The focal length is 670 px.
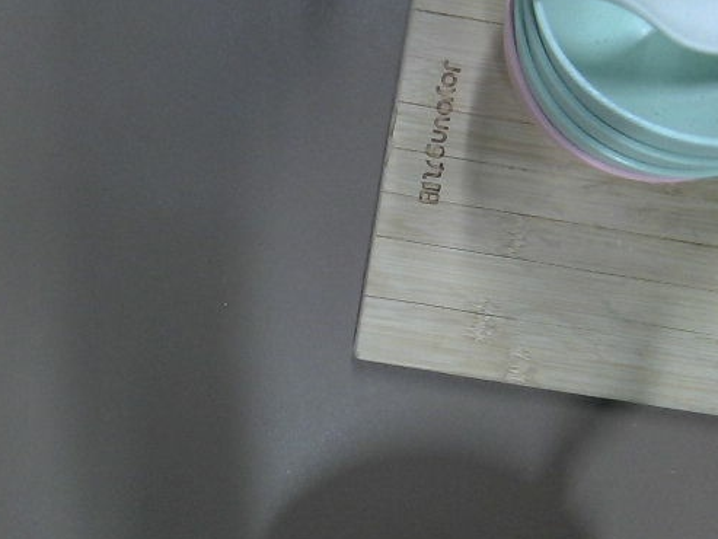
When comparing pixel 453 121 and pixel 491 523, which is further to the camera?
pixel 491 523

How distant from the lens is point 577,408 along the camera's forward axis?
36.5 centimetres

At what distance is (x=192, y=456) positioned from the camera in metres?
0.36

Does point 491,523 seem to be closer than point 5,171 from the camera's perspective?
No

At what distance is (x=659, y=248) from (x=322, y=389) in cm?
18.8

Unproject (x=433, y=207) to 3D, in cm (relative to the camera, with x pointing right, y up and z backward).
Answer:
(3.7, 3.1, -34.1)

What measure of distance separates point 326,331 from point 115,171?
0.14 metres

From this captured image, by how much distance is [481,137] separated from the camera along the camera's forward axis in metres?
0.34

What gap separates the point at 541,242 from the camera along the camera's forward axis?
1.131ft

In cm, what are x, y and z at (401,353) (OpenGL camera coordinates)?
(2.2, -4.3, -34.5)

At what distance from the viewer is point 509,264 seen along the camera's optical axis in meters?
0.34

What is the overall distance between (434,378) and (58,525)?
0.22 m

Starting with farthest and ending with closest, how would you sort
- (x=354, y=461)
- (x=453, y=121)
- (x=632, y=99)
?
(x=354, y=461) > (x=453, y=121) > (x=632, y=99)

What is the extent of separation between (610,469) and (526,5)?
24.8 cm

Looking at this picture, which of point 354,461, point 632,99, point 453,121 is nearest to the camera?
point 632,99

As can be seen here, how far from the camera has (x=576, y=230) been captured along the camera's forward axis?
0.34 m

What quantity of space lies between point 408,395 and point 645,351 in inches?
4.89

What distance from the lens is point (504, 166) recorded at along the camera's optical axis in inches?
13.44

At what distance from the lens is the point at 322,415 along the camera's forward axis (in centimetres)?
35.9

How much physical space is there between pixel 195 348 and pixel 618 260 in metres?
0.22

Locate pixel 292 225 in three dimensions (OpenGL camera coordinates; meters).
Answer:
(-0.035, 0.023, -0.352)

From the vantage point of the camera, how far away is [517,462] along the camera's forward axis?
1.197 feet

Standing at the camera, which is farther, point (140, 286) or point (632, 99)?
point (140, 286)
